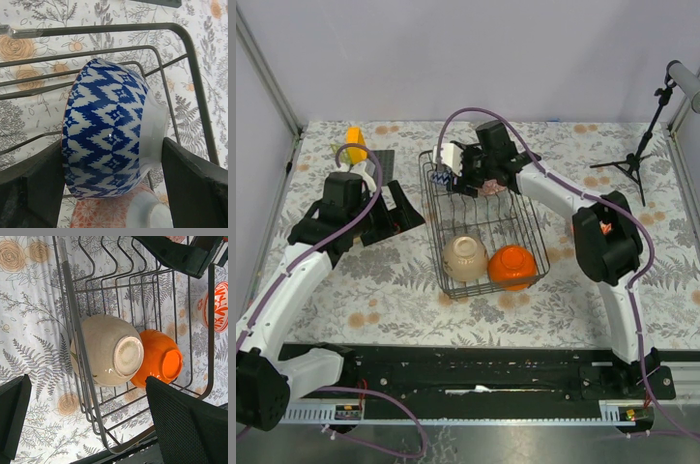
Please identify which of the plain beige bowl at x=108, y=350 and the plain orange bowl at x=158, y=360 is closest to the gripper fingertips.
the plain beige bowl
